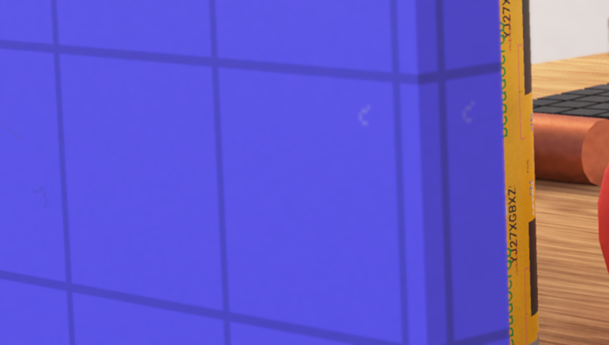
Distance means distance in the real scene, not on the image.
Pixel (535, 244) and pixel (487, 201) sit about 30.1 cm from each other.
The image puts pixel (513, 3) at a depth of 75.9 cm.
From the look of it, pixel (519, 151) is 76.6 cm from the camera.
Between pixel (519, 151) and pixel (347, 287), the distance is 28.5 cm.
